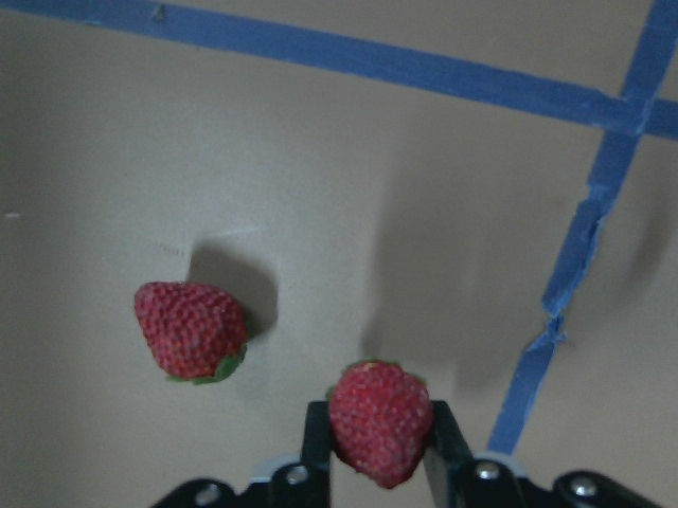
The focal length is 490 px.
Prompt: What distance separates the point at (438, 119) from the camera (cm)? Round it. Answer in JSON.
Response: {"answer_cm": 14}

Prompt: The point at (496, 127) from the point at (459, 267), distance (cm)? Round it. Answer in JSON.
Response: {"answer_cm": 4}

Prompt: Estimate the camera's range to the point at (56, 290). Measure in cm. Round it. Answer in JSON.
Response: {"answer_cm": 18}

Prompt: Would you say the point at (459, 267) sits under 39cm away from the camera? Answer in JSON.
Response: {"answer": true}

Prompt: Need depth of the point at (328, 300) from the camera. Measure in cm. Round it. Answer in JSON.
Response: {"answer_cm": 17}

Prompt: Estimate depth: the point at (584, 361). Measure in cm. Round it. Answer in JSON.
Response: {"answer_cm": 16}

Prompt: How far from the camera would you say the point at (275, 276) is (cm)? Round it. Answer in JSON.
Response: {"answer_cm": 17}

